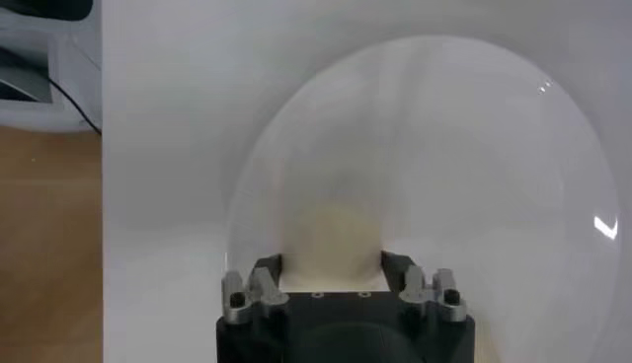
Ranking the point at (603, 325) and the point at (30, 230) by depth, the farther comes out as the point at (30, 230).
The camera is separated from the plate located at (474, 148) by 252 millimetres.
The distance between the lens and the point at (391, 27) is 244 millimetres.
